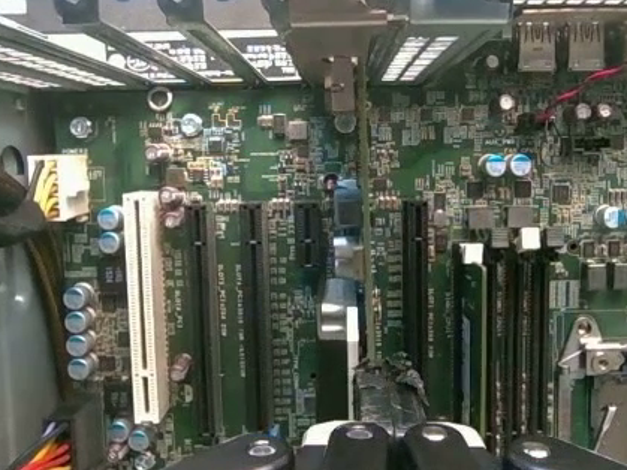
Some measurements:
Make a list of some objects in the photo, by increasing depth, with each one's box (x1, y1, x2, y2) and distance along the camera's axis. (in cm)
white PCI slot: [123, 192, 169, 424]; 21.5 cm
blue cylindrical capacitor: [96, 205, 123, 231]; 21.9 cm
black RAM slot: [239, 204, 274, 430]; 22.0 cm
blue cylindrical capacitor: [67, 353, 99, 382]; 22.2 cm
black RAM slot: [403, 201, 428, 385]; 22.3 cm
black RAM slot: [293, 201, 326, 268]; 22.3 cm
black expansion slot: [186, 205, 224, 439]; 22.8 cm

